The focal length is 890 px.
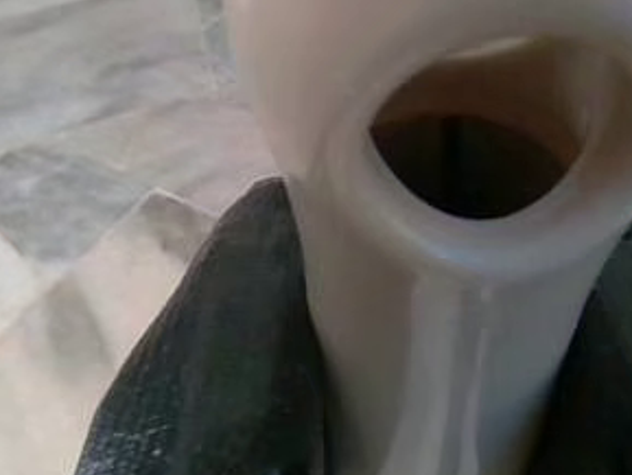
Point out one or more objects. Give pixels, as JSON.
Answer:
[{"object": "broom handle", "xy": [484, 66]}]

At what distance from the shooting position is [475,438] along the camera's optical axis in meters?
0.07

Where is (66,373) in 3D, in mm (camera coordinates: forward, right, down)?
(1001, -272, 146)

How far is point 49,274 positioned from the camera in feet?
3.55

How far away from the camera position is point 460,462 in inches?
2.96

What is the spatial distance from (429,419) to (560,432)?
1.2 cm

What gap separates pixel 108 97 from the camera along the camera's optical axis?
1.27 m

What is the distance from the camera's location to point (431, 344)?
0.211 ft

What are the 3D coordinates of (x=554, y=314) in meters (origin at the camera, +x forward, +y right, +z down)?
(0.064, 0.017, 0.005)

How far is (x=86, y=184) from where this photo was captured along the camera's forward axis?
3.844ft

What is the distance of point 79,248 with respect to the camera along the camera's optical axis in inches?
43.58

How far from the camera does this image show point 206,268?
0.272ft
